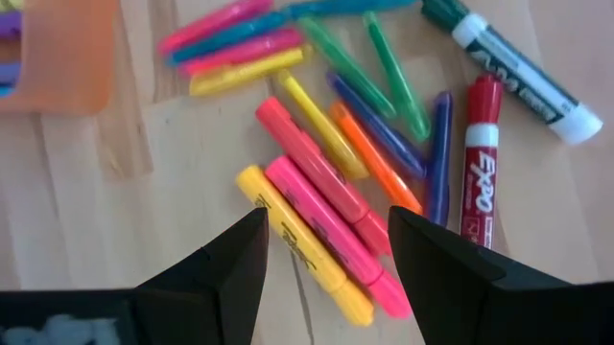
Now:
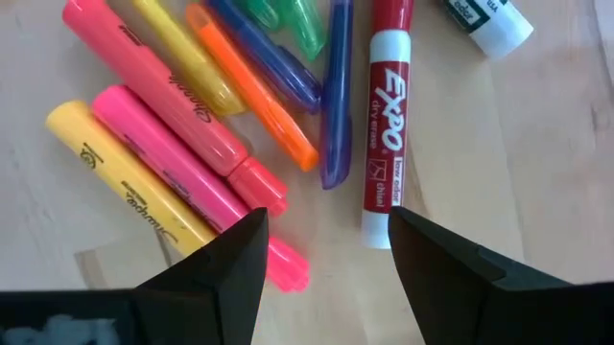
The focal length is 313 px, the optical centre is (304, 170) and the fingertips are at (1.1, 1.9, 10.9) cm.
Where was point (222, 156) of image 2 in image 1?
[352, 209]
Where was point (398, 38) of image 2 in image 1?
[488, 129]
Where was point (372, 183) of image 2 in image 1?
[468, 236]
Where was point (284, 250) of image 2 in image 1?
[393, 283]
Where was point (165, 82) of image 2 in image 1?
[316, 156]
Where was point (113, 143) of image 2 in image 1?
[278, 195]
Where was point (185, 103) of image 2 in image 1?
[329, 171]
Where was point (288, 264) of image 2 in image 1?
[394, 294]
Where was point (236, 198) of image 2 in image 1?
[359, 240]
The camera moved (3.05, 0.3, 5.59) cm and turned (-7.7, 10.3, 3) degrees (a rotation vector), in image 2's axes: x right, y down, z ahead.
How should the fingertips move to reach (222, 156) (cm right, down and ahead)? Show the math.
Match in image 1: (352, 209)
Lens distortion: small
Corrected for the turn = (352, 209) rotated by (7.7, -10.3, -3) degrees = (296, 165)
Shift in x = 296 - 222 = 74 px
Pixels from centre = 296 - 304 = -8 px
Depth = (focal length * move right - pixels from centre * move ahead) / shift = (313 * 3.05 - (-8) * 5.59) / 74 = (954.65 - (-44.72)) / 74 = 999.37 / 74 = 13.5 cm
Right of the camera = (x - centre x) * depth / focal length = (222 - 304) * 13.5 / 313 = -3.5 cm
Down from the camera = (y - centre y) * depth / focal length = (156 - 170) * 13.5 / 313 = -0.6 cm
From the fingertips = (right, down, depth) - fingertips = (-3.5, -0.6, 13.5) - (1.1, 1.9, 10.9) = (-4.6, -2.5, 2.6) cm
Would the fingertips close on that exact spot? no
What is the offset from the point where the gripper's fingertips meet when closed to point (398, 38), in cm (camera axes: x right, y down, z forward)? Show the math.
Match in image 1: (488, 129)
Lens distortion: small
Corrected for the turn = (488, 129) rotated by (7.7, -10.3, -3) degrees = (419, 83)
Shift in y = 83 - 38 = 45 px
Pixels from centre = 83 - 170 = -87 px
Depth = (focal length * move down - pixels from centre * move ahead) / shift = (313 * 0.3 - (-87) * 5.59) / 45 = (93.9 - (-486.33)) / 45 = 580.23 / 45 = 12.9 cm
Right of the camera = (x - centre x) * depth / focal length = (398 - 304) * 12.9 / 313 = 3.9 cm
Down from the camera = (y - centre y) * depth / focal length = (38 - 170) * 12.9 / 313 = -5.4 cm
From the fingertips = (right, down, depth) - fingertips = (3.9, -5.4, 12.9) - (1.1, 1.9, 10.9) = (2.8, -7.3, 2.0) cm
Would the fingertips close on that exact spot? no
